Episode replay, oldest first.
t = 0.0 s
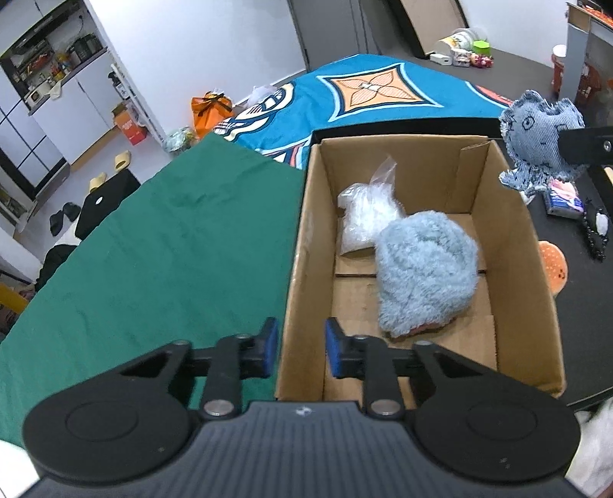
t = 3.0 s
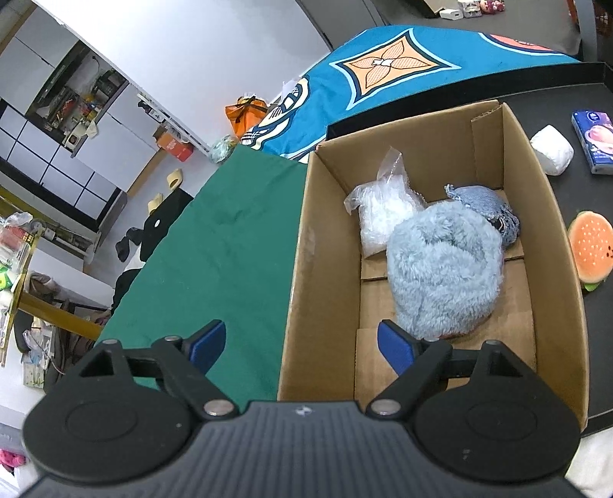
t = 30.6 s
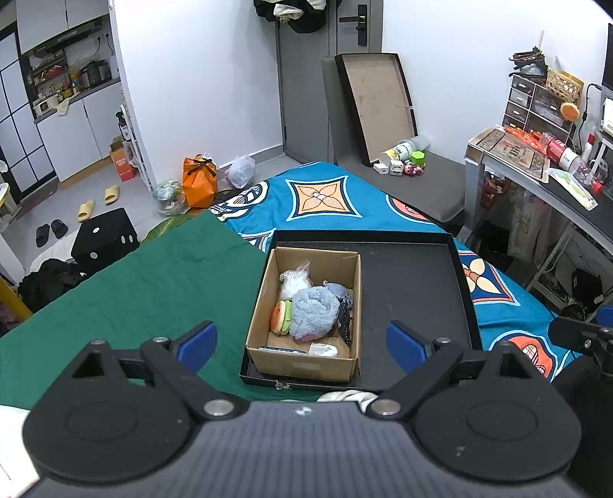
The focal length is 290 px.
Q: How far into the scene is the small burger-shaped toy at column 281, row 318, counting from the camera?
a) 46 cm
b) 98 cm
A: a) 46 cm
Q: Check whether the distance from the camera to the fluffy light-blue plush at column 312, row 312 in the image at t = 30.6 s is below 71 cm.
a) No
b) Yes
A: b) Yes
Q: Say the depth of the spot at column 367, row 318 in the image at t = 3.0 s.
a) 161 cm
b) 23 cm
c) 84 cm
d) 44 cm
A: b) 23 cm
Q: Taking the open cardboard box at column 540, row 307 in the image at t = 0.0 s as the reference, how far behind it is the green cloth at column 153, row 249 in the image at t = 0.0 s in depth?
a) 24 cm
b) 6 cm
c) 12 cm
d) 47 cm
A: a) 24 cm
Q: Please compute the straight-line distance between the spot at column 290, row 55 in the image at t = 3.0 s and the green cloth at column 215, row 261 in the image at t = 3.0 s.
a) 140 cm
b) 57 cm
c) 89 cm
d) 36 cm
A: a) 140 cm
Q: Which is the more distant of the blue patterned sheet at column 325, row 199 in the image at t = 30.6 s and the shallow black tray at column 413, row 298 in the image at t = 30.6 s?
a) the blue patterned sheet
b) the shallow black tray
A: a) the blue patterned sheet
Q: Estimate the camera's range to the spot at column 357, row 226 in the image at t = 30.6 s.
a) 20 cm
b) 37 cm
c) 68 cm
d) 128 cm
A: c) 68 cm
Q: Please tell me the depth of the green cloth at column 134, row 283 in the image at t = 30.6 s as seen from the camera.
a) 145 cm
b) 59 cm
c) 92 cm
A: b) 59 cm
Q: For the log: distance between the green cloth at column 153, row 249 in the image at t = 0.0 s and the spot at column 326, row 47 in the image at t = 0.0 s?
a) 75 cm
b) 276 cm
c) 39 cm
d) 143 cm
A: d) 143 cm
